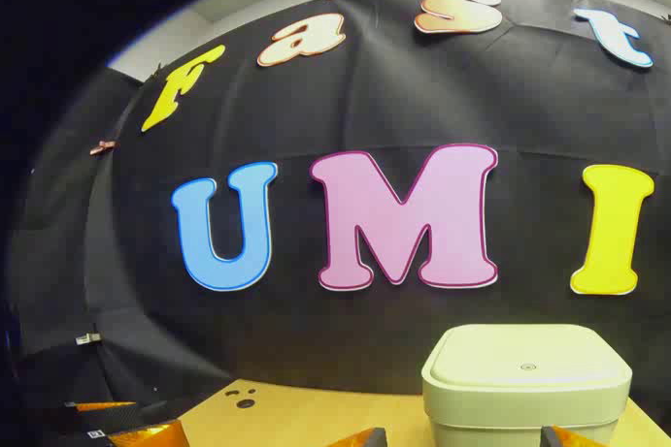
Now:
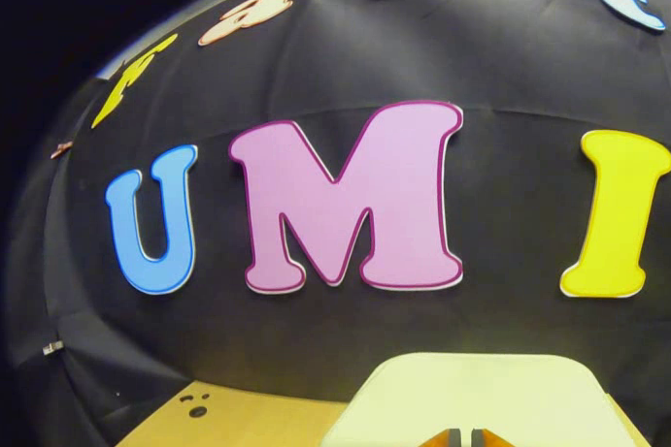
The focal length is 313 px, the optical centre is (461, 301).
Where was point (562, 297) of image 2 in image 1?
[572, 294]
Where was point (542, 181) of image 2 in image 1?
[555, 205]
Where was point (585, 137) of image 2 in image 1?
[585, 170]
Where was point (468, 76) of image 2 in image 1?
[500, 122]
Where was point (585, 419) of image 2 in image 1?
[593, 348]
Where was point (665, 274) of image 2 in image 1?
[654, 276]
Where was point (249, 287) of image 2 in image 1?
[320, 285]
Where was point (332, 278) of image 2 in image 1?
[395, 278]
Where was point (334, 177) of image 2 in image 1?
[401, 200]
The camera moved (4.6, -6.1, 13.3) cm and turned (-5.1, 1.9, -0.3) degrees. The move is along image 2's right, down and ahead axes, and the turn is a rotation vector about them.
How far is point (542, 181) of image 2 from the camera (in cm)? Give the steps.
Match in image 1: (555, 205)
Lens distortion: too large to triangulate
Depth by eye ≈ 38.1 cm
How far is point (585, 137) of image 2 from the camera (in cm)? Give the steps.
Match in image 1: (585, 170)
Lens distortion: too large to triangulate
Depth by eye ≈ 34.9 cm
